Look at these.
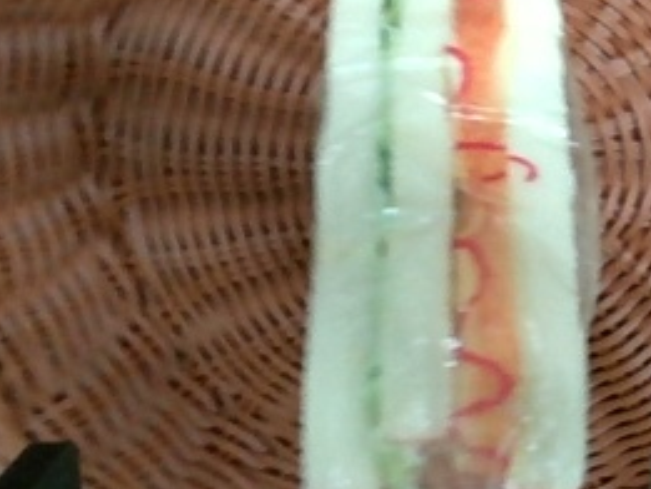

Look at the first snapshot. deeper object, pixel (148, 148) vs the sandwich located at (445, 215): pixel (148, 148)
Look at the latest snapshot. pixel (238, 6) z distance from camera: 26 centimetres
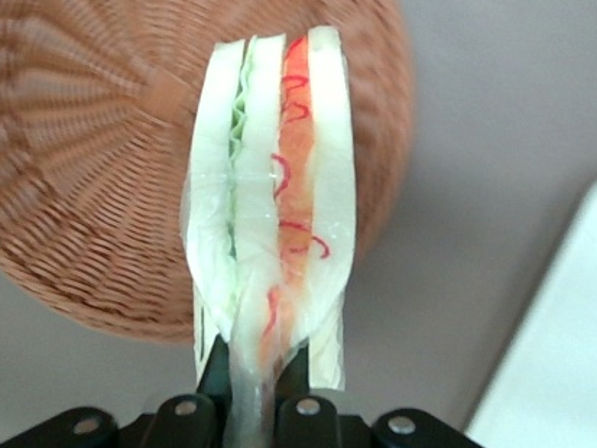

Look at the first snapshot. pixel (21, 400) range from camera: 26 centimetres
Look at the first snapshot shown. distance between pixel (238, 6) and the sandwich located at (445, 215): 10 centimetres
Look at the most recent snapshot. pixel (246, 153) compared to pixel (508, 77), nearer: pixel (246, 153)
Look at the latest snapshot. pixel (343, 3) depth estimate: 30 centimetres
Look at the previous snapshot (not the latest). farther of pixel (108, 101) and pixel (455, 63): pixel (108, 101)
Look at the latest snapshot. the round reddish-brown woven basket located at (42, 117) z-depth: 37 centimetres
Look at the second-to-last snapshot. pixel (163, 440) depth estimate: 28 centimetres
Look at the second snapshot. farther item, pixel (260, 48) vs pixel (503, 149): pixel (503, 149)
